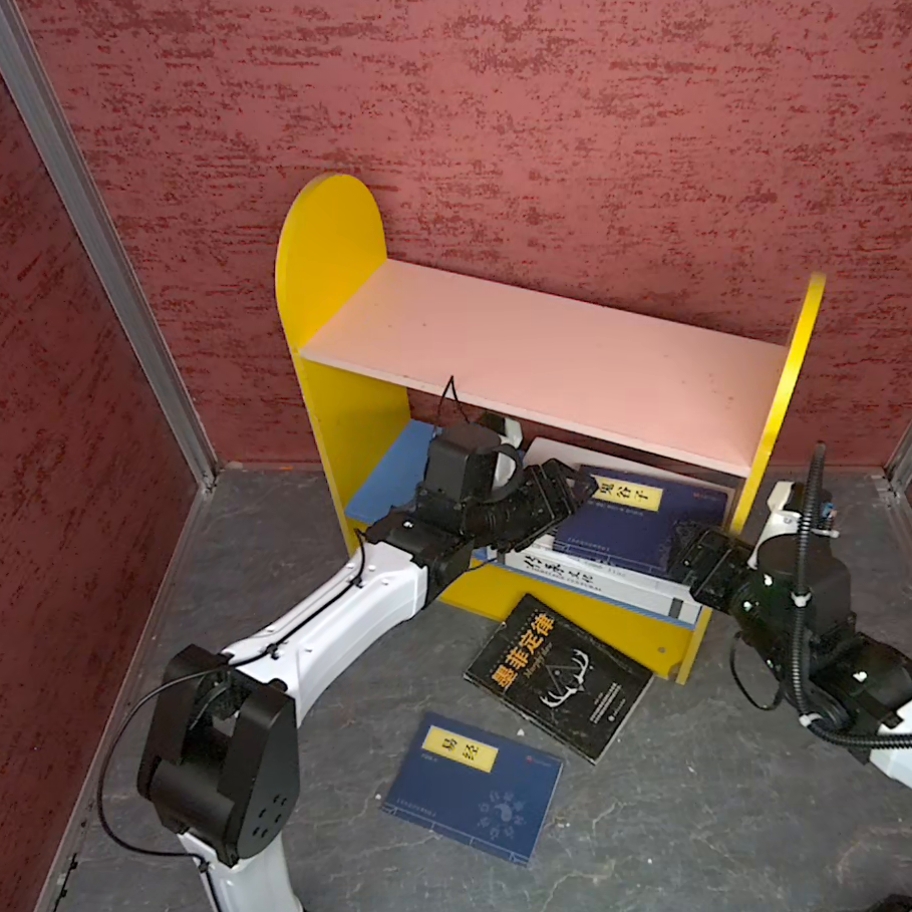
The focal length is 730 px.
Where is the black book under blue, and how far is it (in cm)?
(579, 683), 96.4 cm
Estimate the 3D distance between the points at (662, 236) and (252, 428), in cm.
72.8
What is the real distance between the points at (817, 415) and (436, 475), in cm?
79.1
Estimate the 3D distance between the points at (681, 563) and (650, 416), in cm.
15.1
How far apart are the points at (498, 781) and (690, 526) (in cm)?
40.2
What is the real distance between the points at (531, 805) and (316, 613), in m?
0.448
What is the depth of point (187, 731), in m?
0.484
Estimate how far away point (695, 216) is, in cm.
93.6
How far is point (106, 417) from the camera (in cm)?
99.2
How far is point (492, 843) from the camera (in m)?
0.840
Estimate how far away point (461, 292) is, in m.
0.882
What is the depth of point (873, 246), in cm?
97.5
